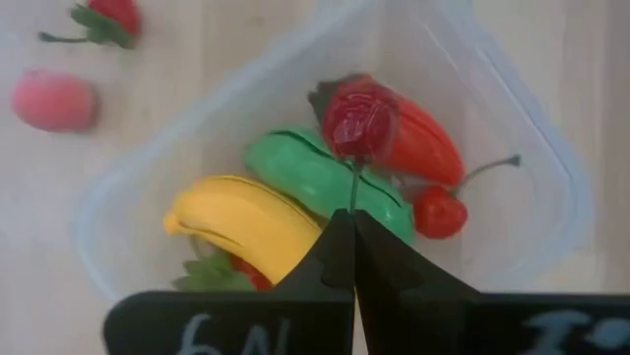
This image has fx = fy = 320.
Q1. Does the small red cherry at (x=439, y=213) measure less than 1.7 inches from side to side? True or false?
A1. True.

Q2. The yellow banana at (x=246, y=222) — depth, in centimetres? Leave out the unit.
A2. 13.3

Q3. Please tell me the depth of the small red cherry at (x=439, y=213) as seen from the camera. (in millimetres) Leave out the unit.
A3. 144

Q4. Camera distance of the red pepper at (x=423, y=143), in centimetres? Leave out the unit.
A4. 13.8

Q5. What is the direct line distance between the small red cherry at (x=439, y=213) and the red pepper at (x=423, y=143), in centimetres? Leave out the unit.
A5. 3.3

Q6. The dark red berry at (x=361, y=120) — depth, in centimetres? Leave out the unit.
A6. 12.8

